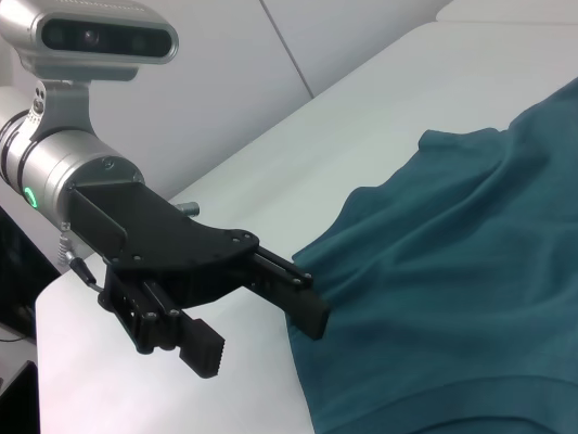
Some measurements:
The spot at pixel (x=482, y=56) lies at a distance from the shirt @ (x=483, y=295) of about 364 mm.
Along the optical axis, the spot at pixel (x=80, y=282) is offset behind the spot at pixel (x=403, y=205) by 237 mm.
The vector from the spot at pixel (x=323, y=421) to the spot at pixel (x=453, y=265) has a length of 131 mm.
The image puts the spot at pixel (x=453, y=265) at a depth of 417 mm.
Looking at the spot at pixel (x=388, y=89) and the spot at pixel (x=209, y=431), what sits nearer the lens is the spot at pixel (x=209, y=431).
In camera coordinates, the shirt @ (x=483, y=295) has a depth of 382 mm.
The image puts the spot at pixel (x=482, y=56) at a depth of 669 mm.
